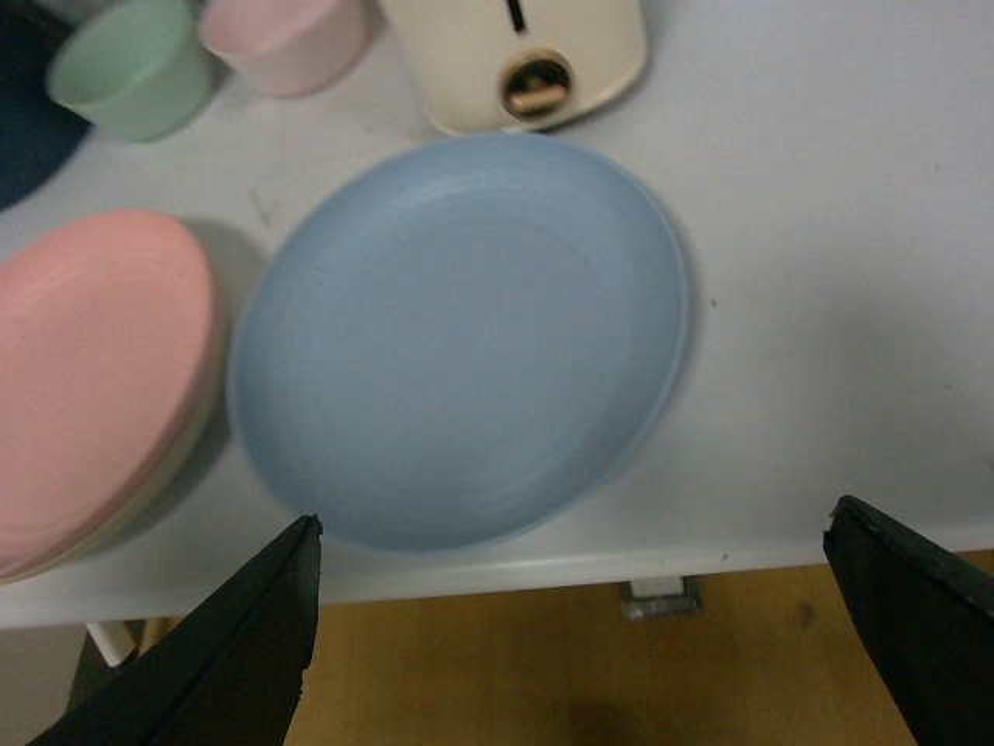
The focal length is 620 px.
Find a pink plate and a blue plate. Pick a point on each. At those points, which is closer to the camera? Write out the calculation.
Pink plate: pixel (109, 302), depth ≈ 38.7 cm
Blue plate: pixel (457, 350), depth ≈ 30.5 cm
Depths: 30.5 < 38.7
Closer to the camera: blue plate
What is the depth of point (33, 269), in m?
0.40
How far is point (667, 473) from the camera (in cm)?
25.6
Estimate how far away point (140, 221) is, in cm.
38.0
